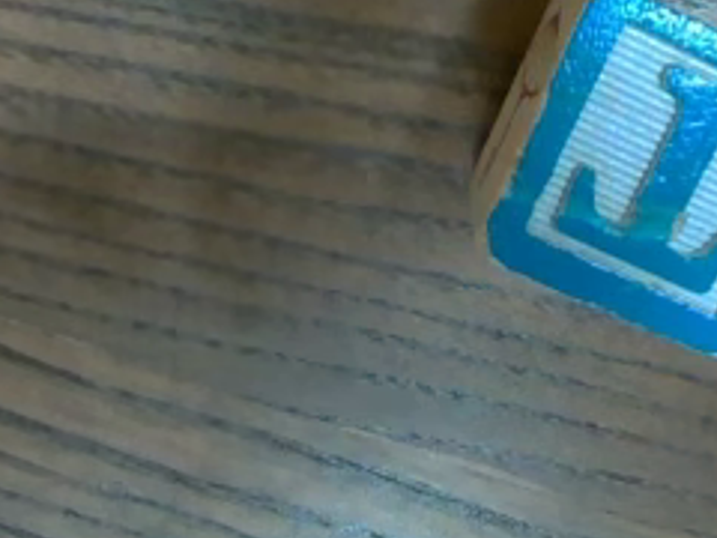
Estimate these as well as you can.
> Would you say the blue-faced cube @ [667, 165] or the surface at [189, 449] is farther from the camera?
Probably the surface at [189, 449].
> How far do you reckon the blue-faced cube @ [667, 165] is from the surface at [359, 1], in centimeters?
It comes to 4.7 cm.
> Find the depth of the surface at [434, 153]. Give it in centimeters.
It's 12.4 cm away.
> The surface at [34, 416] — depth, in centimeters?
It's 14.1 cm away.
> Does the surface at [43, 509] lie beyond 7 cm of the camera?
yes
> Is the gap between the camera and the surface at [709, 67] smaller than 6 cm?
no
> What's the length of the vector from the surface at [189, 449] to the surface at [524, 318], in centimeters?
~5.1 cm
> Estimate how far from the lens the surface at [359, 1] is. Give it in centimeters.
The surface at [359, 1] sits about 12.0 cm away.
